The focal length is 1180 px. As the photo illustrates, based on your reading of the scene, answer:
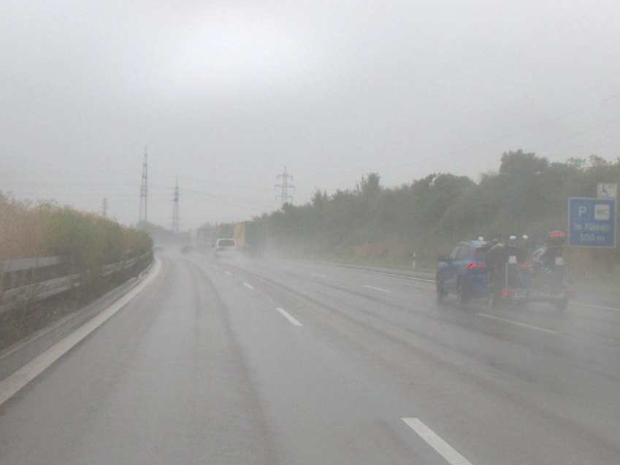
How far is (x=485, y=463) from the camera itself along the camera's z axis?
8189 millimetres

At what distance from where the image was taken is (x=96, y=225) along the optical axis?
1295 inches

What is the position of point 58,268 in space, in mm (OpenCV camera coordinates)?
(-5625, 775, 26061)

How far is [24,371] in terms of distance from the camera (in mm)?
13684

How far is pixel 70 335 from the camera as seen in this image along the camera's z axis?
61.8 ft

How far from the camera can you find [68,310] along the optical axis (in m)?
23.2

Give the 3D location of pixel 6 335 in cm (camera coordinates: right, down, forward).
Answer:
(-438, 142, 1682)

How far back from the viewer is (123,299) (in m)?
31.2

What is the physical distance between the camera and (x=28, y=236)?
1961 cm

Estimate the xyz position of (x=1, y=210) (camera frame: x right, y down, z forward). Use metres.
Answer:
(-5.30, -0.36, 19.97)

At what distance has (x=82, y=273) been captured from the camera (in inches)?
1072

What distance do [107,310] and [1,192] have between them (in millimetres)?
7186

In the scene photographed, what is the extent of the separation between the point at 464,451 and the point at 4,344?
8.51m

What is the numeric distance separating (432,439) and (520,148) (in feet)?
140

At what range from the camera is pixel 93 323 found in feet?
72.5

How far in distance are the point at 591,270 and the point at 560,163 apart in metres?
25.0
